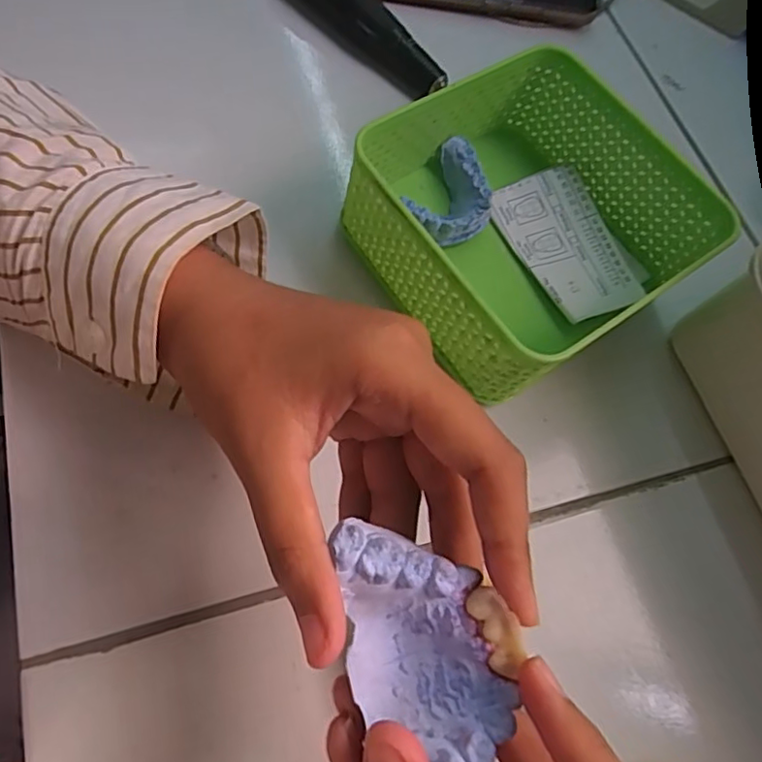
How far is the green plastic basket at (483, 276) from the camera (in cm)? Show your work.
Edges: (392, 299), (642, 119)
True size: about 14.6 cm
Size in the image = sqrt((642 - 392)^2 + (299 - 119)^2) = 308 px
Focal length: about 580 px
Distance = focal length * true size / size in the image = 580 * 14.6 / 308 = 27.5 cm
